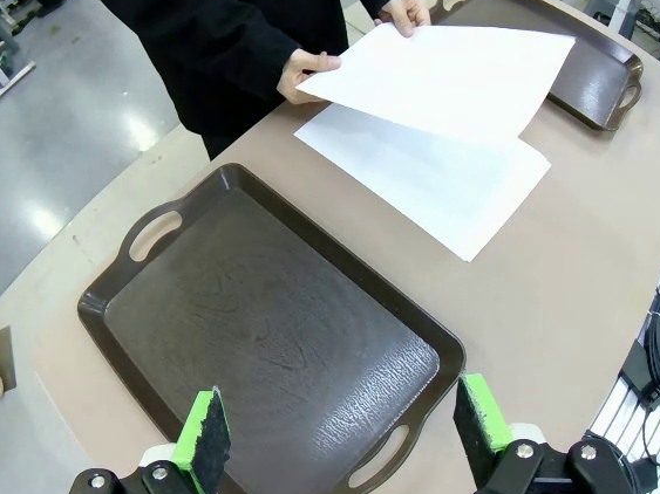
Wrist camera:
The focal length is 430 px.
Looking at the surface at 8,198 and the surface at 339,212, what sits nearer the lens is the surface at 339,212.
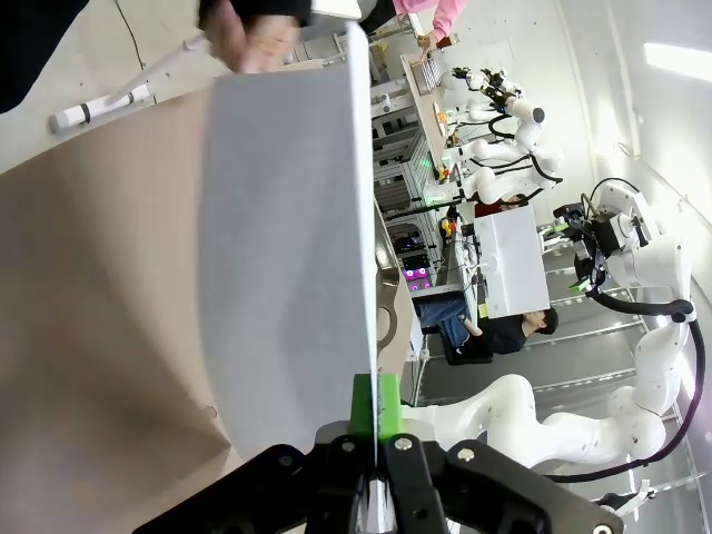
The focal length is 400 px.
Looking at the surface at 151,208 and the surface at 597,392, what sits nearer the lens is the surface at 151,208.
